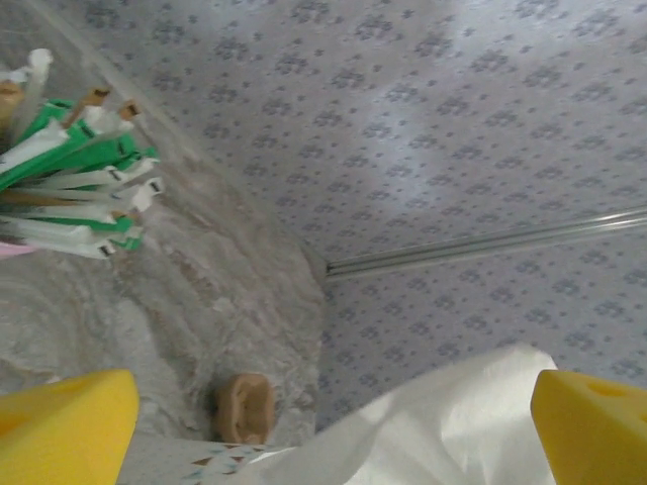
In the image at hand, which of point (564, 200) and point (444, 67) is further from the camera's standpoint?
point (564, 200)

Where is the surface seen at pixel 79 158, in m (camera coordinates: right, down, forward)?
(-0.189, -0.064, 0.298)

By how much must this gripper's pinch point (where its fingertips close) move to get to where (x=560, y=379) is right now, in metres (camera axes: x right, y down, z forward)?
(0.048, -0.006, -0.010)

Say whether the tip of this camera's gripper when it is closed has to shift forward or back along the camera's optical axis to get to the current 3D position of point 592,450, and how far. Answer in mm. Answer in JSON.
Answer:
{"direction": "back", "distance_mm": 20}

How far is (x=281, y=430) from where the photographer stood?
2.528 ft

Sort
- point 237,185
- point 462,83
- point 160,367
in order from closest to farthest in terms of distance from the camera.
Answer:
point 160,367 < point 462,83 < point 237,185

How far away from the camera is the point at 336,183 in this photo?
81.6cm

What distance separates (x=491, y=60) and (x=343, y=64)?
0.693ft

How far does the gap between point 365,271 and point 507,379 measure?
35.19 inches

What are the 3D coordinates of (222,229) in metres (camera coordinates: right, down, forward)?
(-0.194, -0.024, 0.729)

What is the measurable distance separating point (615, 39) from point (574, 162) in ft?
0.802

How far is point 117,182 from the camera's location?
1.049ft

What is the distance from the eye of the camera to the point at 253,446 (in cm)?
36.3

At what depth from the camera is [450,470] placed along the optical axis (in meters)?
0.187

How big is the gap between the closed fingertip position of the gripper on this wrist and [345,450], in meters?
0.116

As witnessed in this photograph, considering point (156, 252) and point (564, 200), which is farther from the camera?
point (564, 200)

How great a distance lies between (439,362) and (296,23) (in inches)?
28.94

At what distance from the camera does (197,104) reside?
655 millimetres

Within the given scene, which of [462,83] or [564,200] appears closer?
[462,83]

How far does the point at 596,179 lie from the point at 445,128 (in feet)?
1.121

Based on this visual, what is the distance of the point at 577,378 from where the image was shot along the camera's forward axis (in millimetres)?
82

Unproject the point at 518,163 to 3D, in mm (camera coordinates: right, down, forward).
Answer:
(354, -149, 737)

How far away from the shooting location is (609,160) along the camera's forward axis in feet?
2.353

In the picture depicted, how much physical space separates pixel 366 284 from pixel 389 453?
2.956ft

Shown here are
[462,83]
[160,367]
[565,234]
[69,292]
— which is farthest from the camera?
[565,234]

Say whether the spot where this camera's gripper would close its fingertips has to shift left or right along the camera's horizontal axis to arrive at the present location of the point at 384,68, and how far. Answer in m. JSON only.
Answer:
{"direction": "right", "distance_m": 0.081}

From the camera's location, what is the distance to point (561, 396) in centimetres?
8.2
